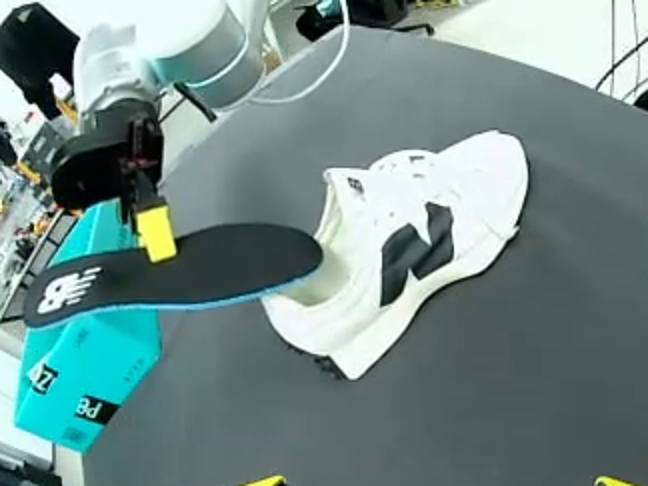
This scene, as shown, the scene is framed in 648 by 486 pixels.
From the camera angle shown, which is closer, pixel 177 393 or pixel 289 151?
pixel 177 393

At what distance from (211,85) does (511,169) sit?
1.202 ft

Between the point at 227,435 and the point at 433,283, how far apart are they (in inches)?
11.06

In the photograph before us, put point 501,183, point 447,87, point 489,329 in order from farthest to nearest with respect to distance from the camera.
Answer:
point 447,87
point 501,183
point 489,329

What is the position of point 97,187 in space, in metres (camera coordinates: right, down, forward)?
(-0.217, -0.061, 0.357)

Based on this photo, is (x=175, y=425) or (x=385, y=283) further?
(x=175, y=425)

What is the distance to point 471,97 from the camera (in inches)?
21.45

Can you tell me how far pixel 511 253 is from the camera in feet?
1.176

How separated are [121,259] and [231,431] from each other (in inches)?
9.05

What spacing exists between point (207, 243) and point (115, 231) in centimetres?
52.0

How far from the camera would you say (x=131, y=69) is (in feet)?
1.304

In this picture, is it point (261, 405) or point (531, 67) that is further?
point (531, 67)

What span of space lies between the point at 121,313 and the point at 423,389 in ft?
1.564

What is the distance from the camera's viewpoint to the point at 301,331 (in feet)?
1.131

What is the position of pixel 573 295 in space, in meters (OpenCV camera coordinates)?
(0.201, 0.038, 0.299)

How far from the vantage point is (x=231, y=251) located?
332mm

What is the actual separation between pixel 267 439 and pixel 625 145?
19.13 inches

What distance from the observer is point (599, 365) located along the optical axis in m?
0.254

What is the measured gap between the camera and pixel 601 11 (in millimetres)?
1885

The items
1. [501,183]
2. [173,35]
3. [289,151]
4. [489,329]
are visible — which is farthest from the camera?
[289,151]

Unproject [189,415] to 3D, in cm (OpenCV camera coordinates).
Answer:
(-18.2, 20.4, 48.9)

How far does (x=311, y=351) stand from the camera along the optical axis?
13.93 inches

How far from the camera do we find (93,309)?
0.277 metres
